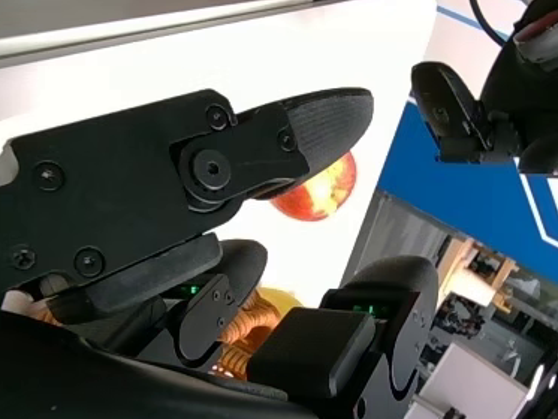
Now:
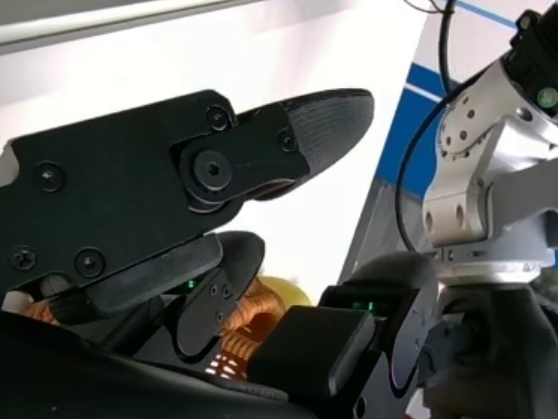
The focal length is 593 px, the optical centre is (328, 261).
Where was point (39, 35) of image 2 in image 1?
[44, 47]
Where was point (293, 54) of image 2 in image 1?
[297, 68]
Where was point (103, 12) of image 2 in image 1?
[108, 26]
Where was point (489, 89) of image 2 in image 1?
moved
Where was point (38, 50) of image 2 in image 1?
[42, 62]
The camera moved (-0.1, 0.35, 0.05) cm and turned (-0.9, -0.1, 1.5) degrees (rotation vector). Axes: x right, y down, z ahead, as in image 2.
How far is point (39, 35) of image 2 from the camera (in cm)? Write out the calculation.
Same point in image 1: (44, 47)
Lens distortion: small
Without the rotation = (44, 47) rotated by (0.9, 0.1, -1.5) degrees = (38, 44)
Parallax in y = 44 - 35 = 9 px, too small to triangulate
Depth by eye ≈ 21.9 cm
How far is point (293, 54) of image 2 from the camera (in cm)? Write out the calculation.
Same point in image 1: (297, 68)
Lens distortion: small
Without the rotation = (297, 68) rotated by (0.9, 0.1, -1.5) degrees = (293, 59)
Parallax in y = 59 - 54 = 5 px, too small to triangulate
Depth by eye ≈ 39.8 cm
